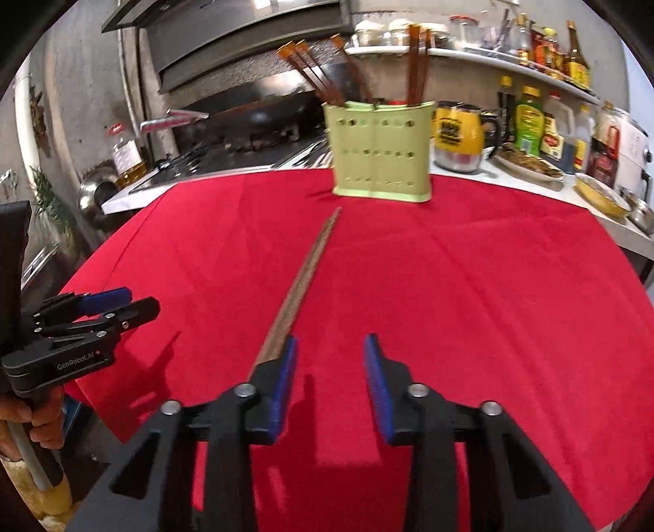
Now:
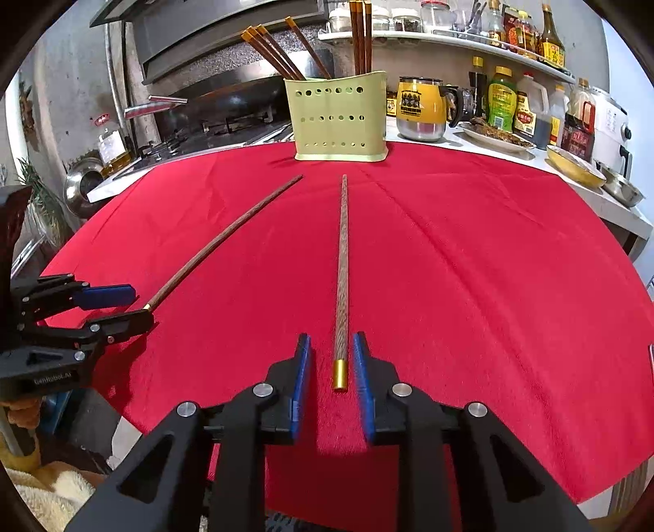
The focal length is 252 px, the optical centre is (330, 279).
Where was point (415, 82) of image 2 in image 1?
[454, 109]
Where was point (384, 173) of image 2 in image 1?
[431, 215]
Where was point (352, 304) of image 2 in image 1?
hidden
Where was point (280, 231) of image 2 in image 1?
[337, 297]
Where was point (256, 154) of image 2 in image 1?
[288, 183]
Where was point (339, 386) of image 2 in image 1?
hidden
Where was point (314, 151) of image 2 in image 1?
[355, 187]
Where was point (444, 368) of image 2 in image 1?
hidden
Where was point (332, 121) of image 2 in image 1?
[378, 156]
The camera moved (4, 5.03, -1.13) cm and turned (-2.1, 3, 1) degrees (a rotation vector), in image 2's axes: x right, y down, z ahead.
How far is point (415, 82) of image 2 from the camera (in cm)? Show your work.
Match in image 1: (454, 109)
Lens distortion: too large to triangulate
Estimated depth ~ 34.2 cm
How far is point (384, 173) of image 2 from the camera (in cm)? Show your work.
Match in image 1: (431, 215)
Lens distortion: too large to triangulate
Estimated depth ~ 29.4 cm
